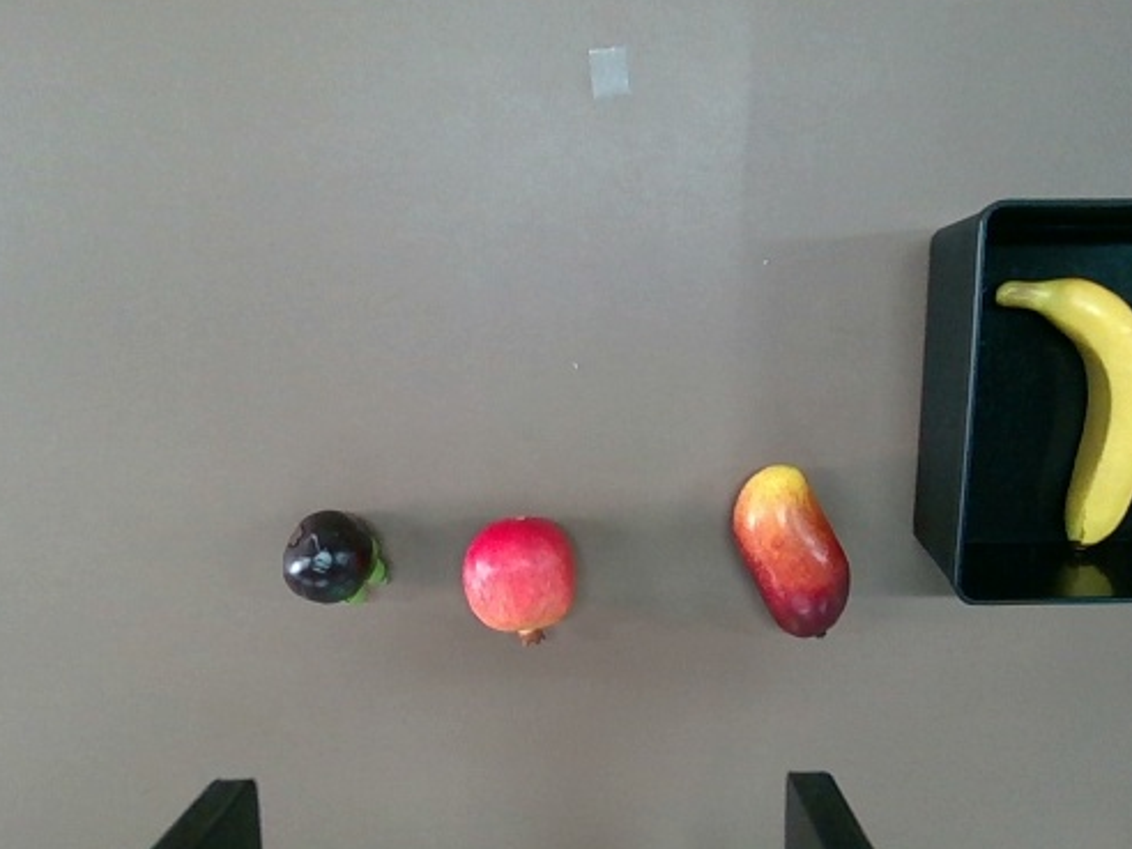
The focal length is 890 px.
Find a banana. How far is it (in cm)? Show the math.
Pixel: (1107, 332)
Edges: (1061, 279), (1129, 506)
Apparent size = sqrt((1129 - 1061)^2 + (506 - 279)^2) = 237 px
Actual size ≈ 15.9 cm
Distance from the camera = focal length * actual size / apparent size = 890 * 15.9 / 237 = 59.7 cm
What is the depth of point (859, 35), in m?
0.574
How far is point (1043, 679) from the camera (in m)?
0.662
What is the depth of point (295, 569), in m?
0.591
